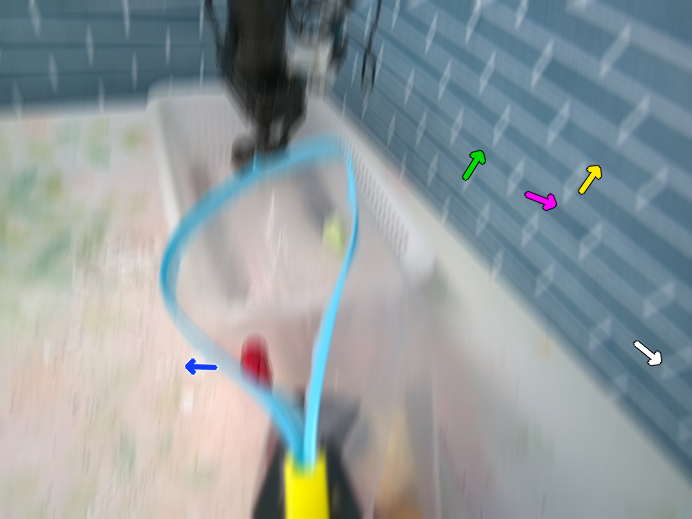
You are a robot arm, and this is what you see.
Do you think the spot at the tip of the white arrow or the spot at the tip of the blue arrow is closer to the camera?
the spot at the tip of the blue arrow
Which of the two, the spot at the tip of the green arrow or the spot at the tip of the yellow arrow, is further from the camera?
the spot at the tip of the green arrow
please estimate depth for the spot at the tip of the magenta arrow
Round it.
about 51 centimetres
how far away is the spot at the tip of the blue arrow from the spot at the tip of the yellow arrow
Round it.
about 52 centimetres
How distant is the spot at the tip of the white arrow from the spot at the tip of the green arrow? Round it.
about 33 centimetres
